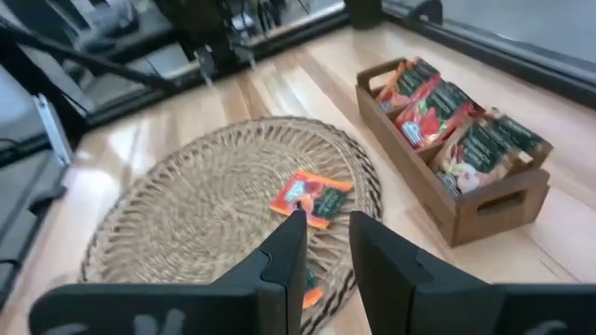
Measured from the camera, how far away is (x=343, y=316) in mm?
240

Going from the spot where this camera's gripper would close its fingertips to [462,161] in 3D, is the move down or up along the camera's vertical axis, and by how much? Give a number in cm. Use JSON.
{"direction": "up", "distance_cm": 2.5}

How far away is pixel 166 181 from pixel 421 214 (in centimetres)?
34.9

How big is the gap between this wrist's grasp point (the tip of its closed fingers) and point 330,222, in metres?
0.20

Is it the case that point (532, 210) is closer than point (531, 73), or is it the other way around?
point (532, 210)

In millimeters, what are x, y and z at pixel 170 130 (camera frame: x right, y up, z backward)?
(-238, 72, -561)

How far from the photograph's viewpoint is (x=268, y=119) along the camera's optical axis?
1.619 ft

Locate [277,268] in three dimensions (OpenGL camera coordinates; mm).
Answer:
(-4, -21, -65)

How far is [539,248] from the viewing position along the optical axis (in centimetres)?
24.1

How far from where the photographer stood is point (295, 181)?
1.194 ft

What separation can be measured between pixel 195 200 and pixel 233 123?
175 mm

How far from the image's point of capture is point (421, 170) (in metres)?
0.28

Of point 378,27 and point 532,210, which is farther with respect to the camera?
point 378,27

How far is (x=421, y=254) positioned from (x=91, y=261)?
0.41 m

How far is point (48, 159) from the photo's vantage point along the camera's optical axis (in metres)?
0.62

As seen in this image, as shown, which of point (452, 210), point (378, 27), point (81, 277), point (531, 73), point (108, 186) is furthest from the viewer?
point (378, 27)

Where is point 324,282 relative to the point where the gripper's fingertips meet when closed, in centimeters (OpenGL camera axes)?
(1.2, -8.0, -15.3)

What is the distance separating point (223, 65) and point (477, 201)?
59.4 centimetres

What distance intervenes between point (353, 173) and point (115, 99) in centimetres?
63.4

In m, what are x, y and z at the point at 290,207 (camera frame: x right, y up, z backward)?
(-0.010, -0.043, -0.336)

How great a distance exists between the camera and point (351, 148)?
387 mm

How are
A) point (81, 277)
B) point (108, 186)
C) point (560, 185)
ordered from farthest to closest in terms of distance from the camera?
1. point (108, 186)
2. point (81, 277)
3. point (560, 185)

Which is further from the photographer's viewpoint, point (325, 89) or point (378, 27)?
point (378, 27)

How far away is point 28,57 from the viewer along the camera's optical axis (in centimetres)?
54.8

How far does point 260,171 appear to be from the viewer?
0.40 meters

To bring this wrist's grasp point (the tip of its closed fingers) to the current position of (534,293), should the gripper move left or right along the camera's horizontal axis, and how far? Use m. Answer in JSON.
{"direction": "right", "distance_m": 0.017}

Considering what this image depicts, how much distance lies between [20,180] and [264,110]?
19.50 inches
